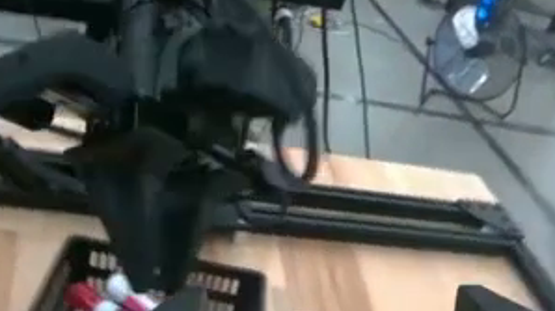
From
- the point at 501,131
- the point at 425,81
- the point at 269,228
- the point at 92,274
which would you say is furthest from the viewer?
the point at 425,81

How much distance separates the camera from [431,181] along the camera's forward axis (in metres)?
0.768

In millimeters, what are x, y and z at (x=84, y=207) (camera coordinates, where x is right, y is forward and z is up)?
(-178, 555, -49)

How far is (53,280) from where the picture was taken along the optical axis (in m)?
0.420

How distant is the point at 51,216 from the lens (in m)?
0.547

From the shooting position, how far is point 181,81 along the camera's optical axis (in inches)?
12.02

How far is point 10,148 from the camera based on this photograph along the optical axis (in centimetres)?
52.0

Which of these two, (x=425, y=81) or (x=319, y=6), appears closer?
(x=319, y=6)

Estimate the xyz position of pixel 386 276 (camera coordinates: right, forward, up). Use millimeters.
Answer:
(107, 590, -120)

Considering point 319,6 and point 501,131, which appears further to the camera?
point 501,131

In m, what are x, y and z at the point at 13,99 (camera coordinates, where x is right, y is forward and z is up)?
(-0.114, 0.262, 0.024)

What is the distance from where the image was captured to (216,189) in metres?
0.338

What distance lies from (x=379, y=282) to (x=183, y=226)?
0.997 feet

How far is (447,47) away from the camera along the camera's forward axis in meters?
3.460

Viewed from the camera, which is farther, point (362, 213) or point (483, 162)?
point (483, 162)

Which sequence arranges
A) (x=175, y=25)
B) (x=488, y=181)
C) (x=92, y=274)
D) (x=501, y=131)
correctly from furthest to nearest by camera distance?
(x=501, y=131), (x=488, y=181), (x=92, y=274), (x=175, y=25)

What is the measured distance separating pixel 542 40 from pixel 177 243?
15.112ft

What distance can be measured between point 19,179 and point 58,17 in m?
0.436

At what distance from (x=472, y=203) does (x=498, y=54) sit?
3000 millimetres

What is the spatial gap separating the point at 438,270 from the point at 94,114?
1.436ft

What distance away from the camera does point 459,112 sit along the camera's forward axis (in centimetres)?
340.2

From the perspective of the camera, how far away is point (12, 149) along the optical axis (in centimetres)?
52.2

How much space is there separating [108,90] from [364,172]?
51.8 centimetres
